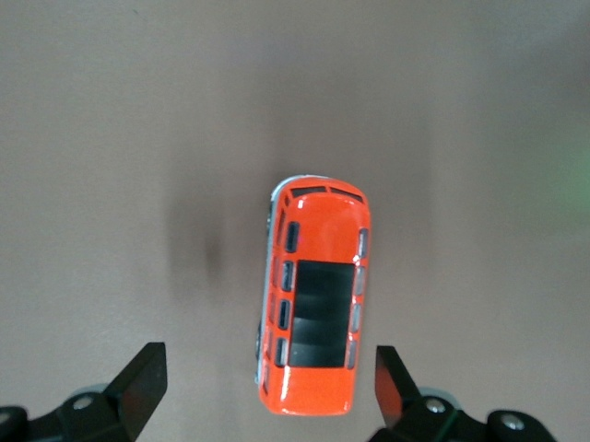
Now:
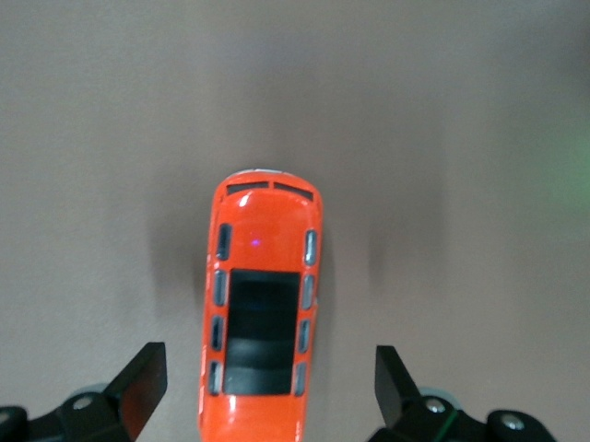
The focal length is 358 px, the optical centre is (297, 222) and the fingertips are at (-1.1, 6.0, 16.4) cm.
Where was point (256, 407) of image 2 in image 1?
[315, 377]
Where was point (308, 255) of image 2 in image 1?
[360, 249]
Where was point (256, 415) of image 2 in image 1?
[315, 384]
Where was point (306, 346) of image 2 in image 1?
[357, 327]
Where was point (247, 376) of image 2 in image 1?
[308, 351]
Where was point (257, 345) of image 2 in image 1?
[317, 325]
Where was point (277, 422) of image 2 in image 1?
[331, 390]
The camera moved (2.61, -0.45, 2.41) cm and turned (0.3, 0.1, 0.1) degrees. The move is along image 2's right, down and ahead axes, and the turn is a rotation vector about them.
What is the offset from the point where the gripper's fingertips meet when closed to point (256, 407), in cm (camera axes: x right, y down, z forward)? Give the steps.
Same point in image 1: (315, 377)
Lens distortion: small
Corrected for the turn = (315, 377) rotated by (-0.3, -0.1, -0.1) degrees = (315, 379)
Parallax in x = 315 - 256 = 59 px
Pixels from centre = 315 - 297 = 18 px
Depth = (focal length * move right - pixels from centre * move ahead) / parallax = (358 * 2.61 - 18 * 2.41) / 59 = (934.38 - 43.38) / 59 = 891 / 59 = 15.1 cm
Right of the camera = (x - centre x) * depth / focal length = (256 - 297) * 15.1 / 358 = -1.7 cm
Down from the camera = (y - centre y) * depth / focal length = (407 - 222) * 15.1 / 358 = 7.8 cm
From the fingertips = (right, down, depth) - fingertips = (-1.7, 7.8, 15.1) - (-1.1, 6.0, 16.4) = (-0.6, 1.8, -1.3) cm
Between the fingers? maybe
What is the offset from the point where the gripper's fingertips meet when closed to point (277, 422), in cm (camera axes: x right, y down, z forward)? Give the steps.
Same point in image 1: (331, 390)
Lens distortion: small
Corrected for the turn = (331, 390) rotated by (-0.3, -0.1, -0.1) degrees = (331, 392)
Parallax in x = 331 - 277 = 54 px
Pixels from centre = 331 - 297 = 34 px
Depth = (focal length * move right - pixels from centre * move ahead) / parallax = (358 * 2.61 - 34 * 2.41) / 54 = (934.38 - 81.94) / 54 = 852.44 / 54 = 15.8 cm
Right of the camera = (x - centre x) * depth / focal length = (277 - 297) * 15.8 / 358 = -0.9 cm
Down from the camera = (y - centre y) * depth / focal length = (422 - 222) * 15.8 / 358 = 8.8 cm
From the fingertips = (right, down, depth) - fingertips = (-0.9, 8.8, 15.8) - (-1.1, 6.0, 16.4) = (0.2, 2.8, -0.6) cm
Between the fingers? no
